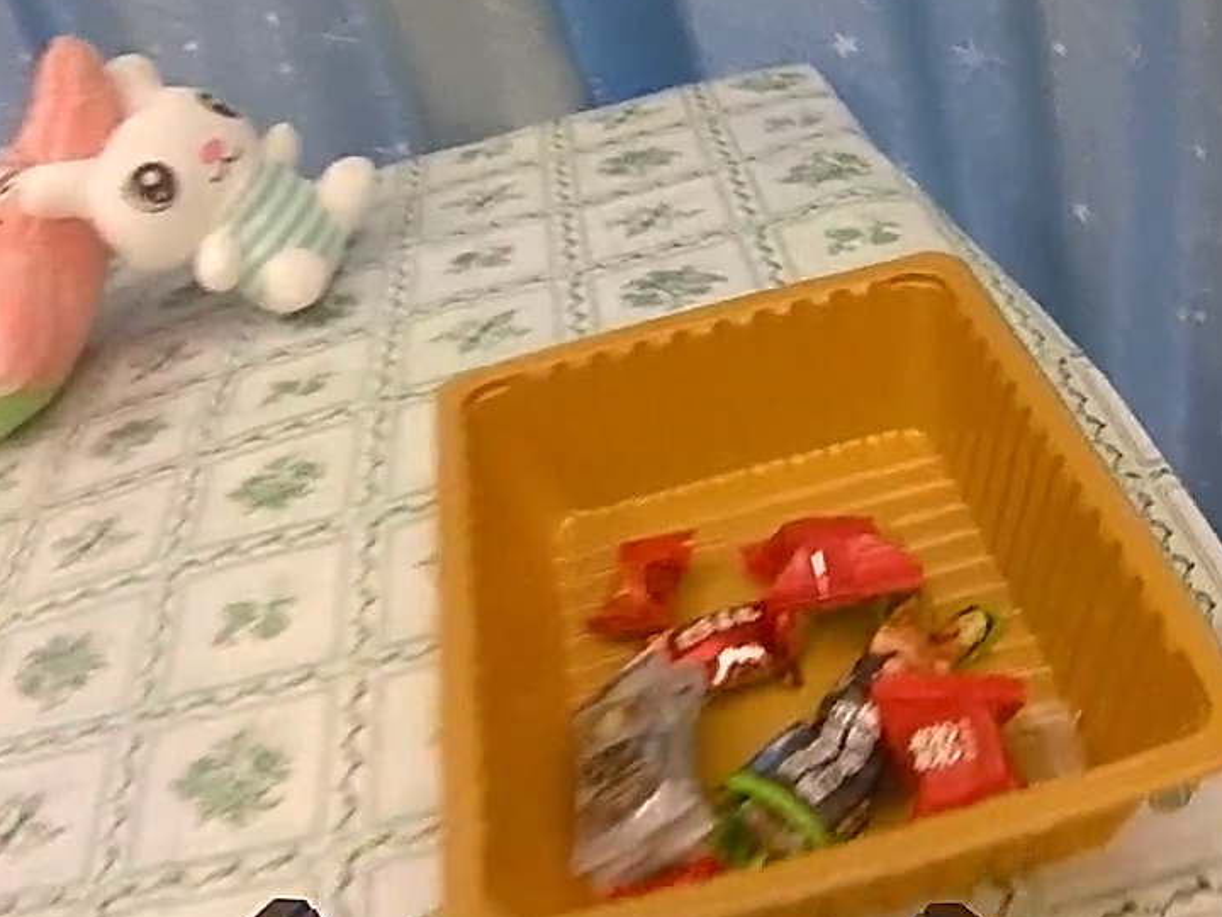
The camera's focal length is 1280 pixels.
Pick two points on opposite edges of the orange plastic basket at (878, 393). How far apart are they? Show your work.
Actual span: about 21.0 cm
Edges: (440, 697), (1143, 526)
Apparent span = sqrt((1143 - 440)^2 + (697 - 526)^2) = 723 px
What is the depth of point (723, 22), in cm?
84.2
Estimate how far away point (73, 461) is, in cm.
64.9
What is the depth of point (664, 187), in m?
0.708
